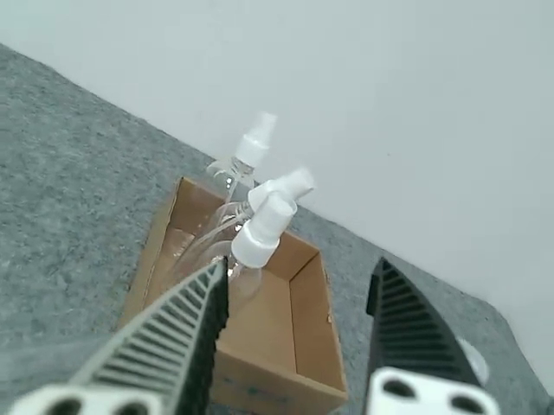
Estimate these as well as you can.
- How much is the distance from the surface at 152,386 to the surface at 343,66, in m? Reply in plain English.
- The vector from the surface at 152,386 to the surface at 343,66 has a length of 0.490 m.
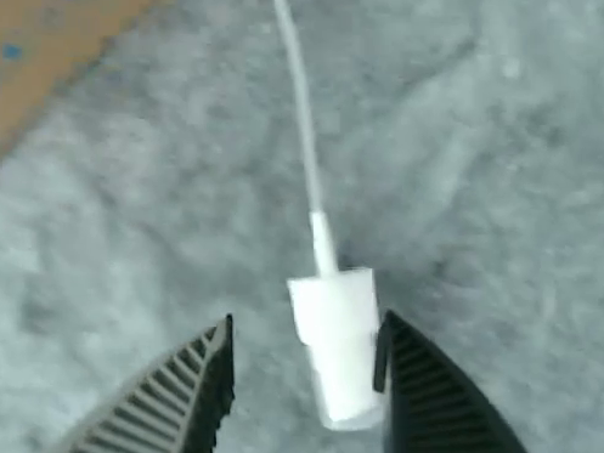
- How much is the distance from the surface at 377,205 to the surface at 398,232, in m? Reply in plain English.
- The vector from the surface at 377,205 to the surface at 398,232 has a length of 0.010 m.
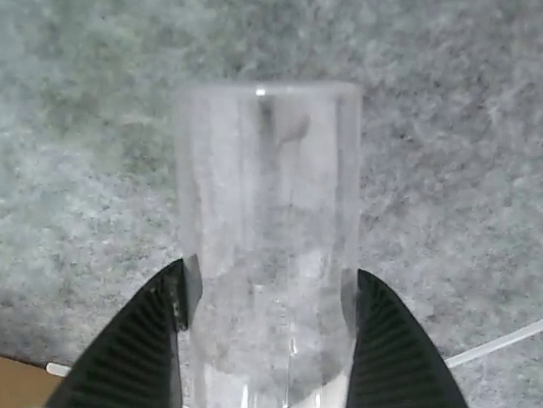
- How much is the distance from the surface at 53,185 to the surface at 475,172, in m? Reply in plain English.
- The vector from the surface at 53,185 to the surface at 475,172 has a length of 0.130 m.
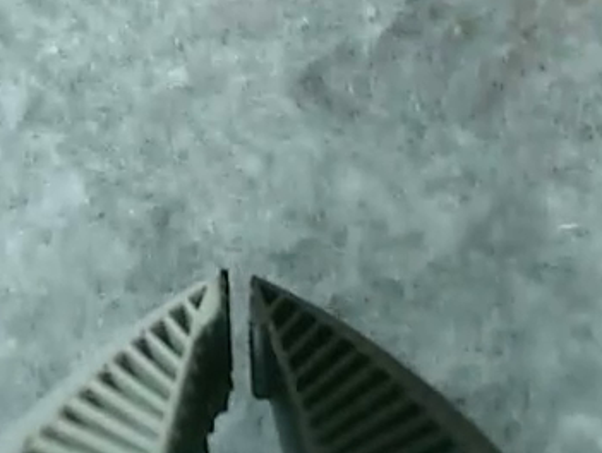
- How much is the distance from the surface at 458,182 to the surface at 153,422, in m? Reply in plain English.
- The vector from the surface at 458,182 to the surface at 153,422 has a length of 0.102 m.
